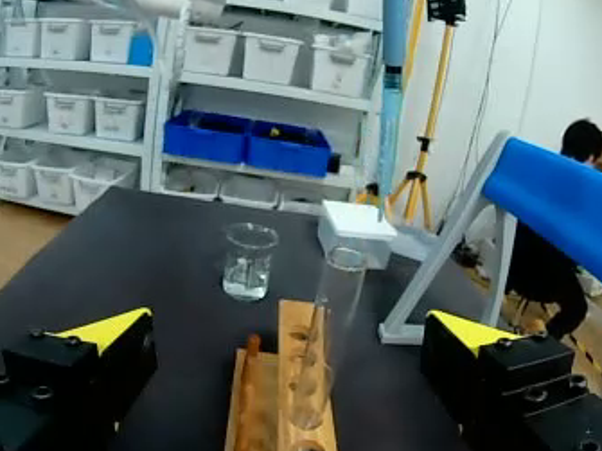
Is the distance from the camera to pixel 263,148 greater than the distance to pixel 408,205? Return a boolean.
false
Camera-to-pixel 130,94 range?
around 212 cm
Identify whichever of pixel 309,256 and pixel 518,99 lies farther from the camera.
pixel 518,99
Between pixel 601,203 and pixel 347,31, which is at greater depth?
pixel 347,31
